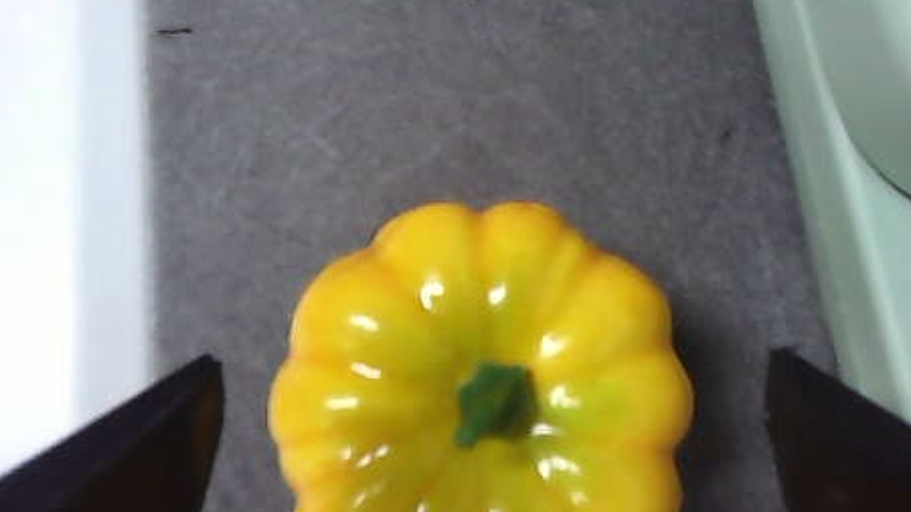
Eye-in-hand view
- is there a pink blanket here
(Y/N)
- N
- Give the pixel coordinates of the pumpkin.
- <482, 417>
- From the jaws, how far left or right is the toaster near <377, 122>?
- Toaster not visible
